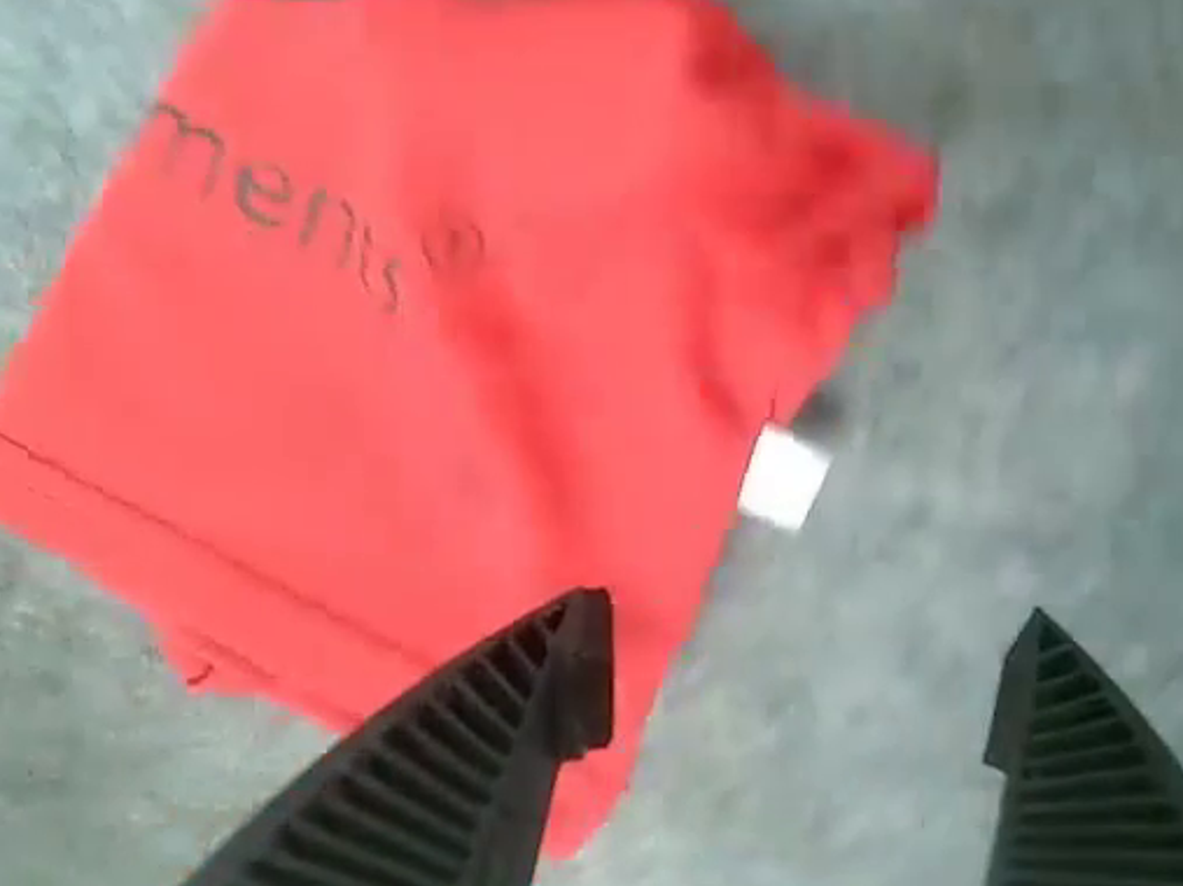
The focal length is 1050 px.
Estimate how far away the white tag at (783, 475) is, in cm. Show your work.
Real size ≈ 1.9 cm
Endpoints: (766, 520), (798, 440)
Apparent size = √((798 - 766)² + (520 - 440)²) = 86 px
Distance from the camera = focal length × real size / apparent size = 1050 × 1.9 / 86 = 23.2 cm
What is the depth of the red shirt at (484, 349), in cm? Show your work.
Real size ≈ 14.8 cm
Endpoints: (125, 156), (739, 486)
Apparent size = √((739 - 125)² + (486 - 156)²) = 697 px
Distance from the camera = focal length × real size / apparent size = 1050 × 14.8 / 697 = 22.3 cm
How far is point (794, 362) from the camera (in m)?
0.216
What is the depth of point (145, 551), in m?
0.236
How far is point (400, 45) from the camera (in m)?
0.214
